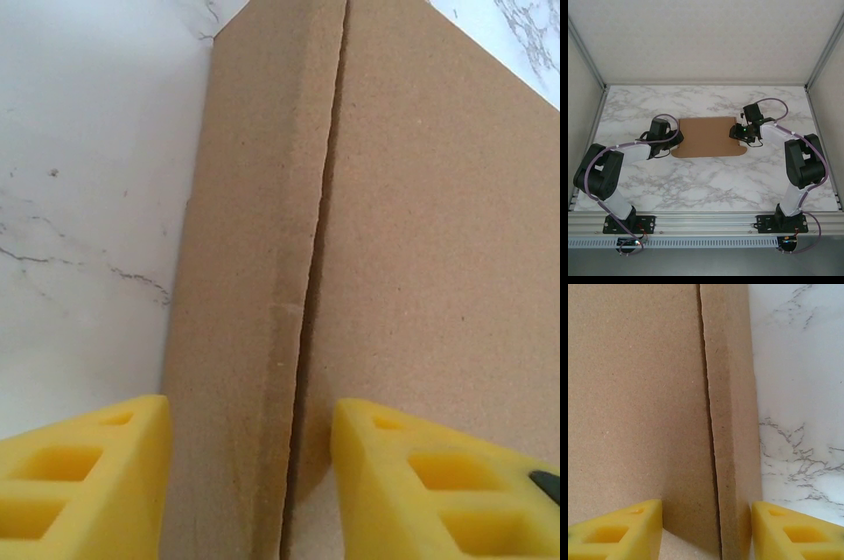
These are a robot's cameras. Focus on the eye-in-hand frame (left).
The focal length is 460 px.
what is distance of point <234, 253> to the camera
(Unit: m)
0.100 m

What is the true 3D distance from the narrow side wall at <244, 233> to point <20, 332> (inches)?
2.3 in

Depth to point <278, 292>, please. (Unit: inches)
3.4 in

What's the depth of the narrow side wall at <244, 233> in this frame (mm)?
98 mm

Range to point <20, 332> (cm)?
10.2 cm

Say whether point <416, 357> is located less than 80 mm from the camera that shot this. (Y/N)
N

